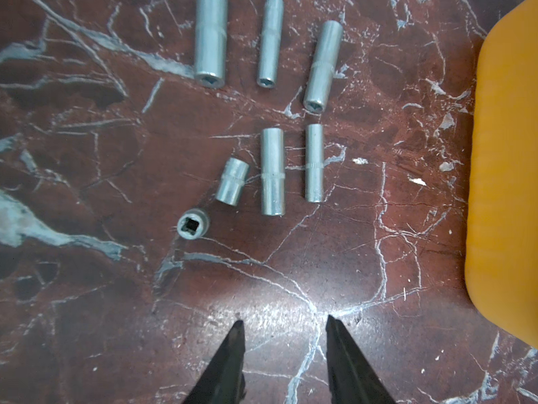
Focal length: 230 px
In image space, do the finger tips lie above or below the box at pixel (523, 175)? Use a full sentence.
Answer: The finger tips appear below the box at pixel (523, 175) in the shot.
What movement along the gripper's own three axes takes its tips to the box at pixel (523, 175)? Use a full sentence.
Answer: To land the fingertips on the box at pixel (523, 175), translate the gripper 13.7 cm right, 4.2 cm up and 6.0 cm forward.
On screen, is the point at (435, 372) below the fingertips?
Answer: Yes.
